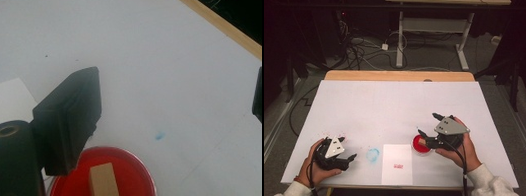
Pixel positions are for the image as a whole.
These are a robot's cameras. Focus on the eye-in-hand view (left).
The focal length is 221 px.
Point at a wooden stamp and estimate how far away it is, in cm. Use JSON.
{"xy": [102, 180], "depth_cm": 14.3}
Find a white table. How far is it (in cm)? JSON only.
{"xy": [148, 54], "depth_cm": 31.0}
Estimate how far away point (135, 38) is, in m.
0.324
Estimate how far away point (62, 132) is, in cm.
6.6
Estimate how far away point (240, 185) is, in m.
0.214
